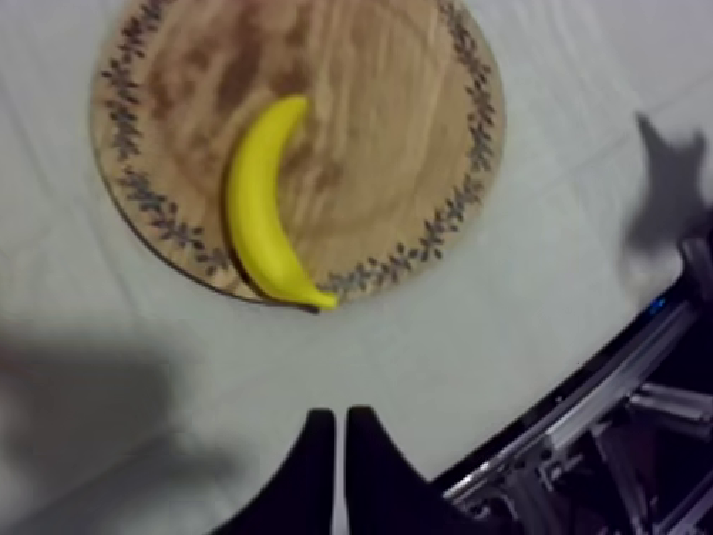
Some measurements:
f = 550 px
Q1. I need to know which is nearer the camera, the surface at (133, 181) or the surface at (614, 407).
A1. The surface at (133, 181)

Q2. Need depth of the surface at (643, 393) from the camera. A rough figure will do.
A2. 0.44 m

Q3. The surface at (614, 407) and the surface at (571, 108): distance? A rough figure will do.
A3. 0.27 m

